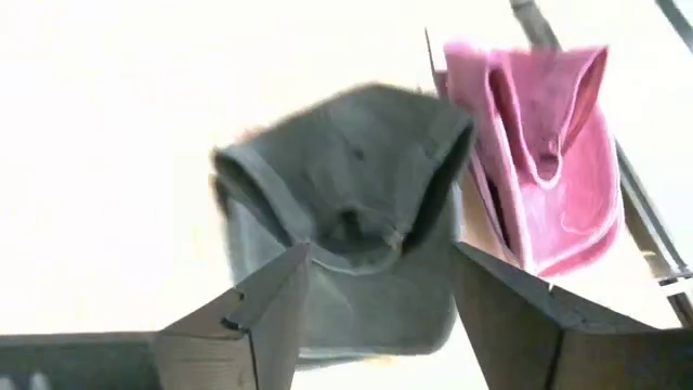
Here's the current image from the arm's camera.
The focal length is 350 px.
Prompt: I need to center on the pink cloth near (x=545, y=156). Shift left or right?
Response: Right, judging by the image.

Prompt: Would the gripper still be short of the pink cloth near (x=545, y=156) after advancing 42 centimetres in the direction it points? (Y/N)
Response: N.

